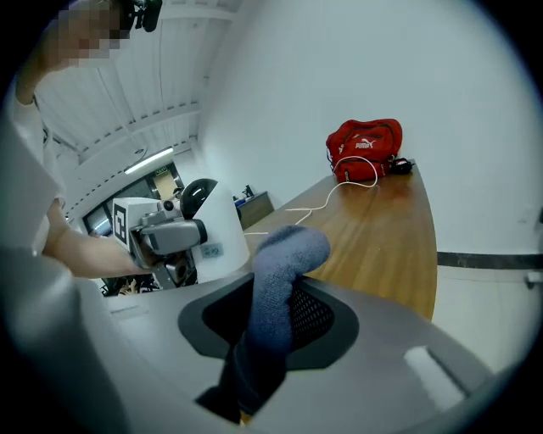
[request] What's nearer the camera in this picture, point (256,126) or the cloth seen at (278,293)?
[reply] The cloth seen at (278,293).
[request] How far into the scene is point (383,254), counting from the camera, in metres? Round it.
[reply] 0.16 m.
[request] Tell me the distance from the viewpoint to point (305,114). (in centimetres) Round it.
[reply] 83 cm.
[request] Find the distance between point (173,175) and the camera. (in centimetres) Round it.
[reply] 366 cm.
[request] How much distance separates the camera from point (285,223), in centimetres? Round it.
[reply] 47 cm.
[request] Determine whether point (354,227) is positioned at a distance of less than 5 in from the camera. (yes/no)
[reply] No.
